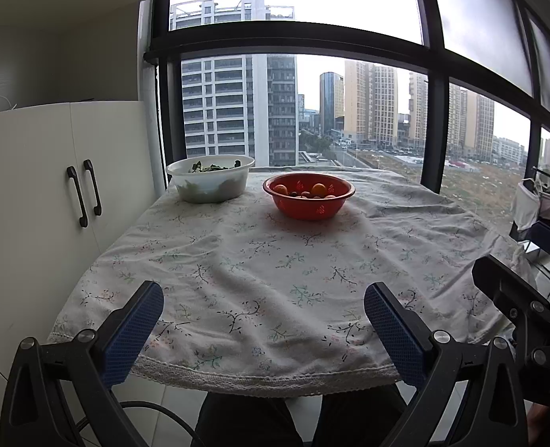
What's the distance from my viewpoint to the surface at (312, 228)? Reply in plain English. The surface at (312, 228) sits 46.7 centimetres from the camera.
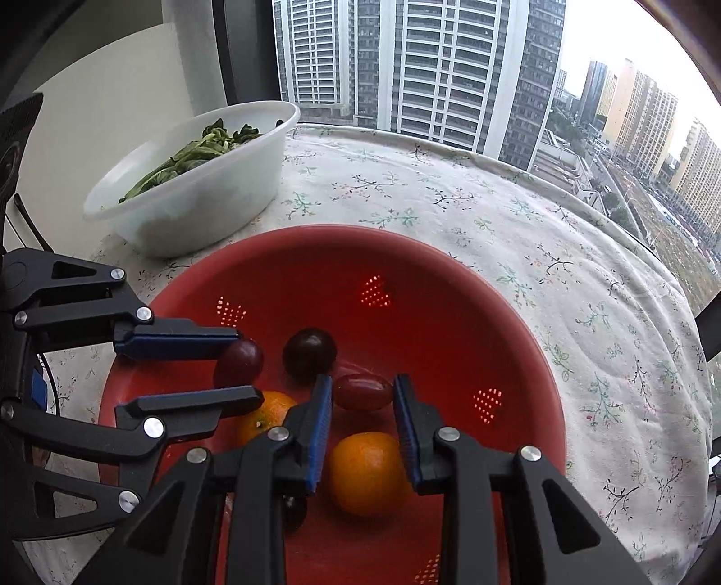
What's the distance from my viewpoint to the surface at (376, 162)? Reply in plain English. The surface at (376, 162) sits 28.7 centimetres from the camera.
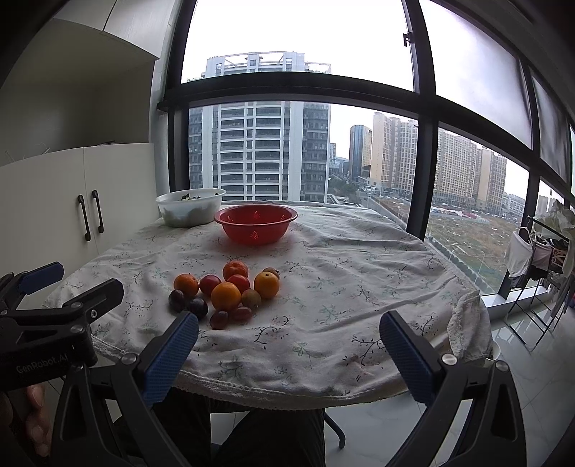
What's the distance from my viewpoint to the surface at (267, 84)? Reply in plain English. The surface at (267, 84) sits 68.0 centimetres from the camera.
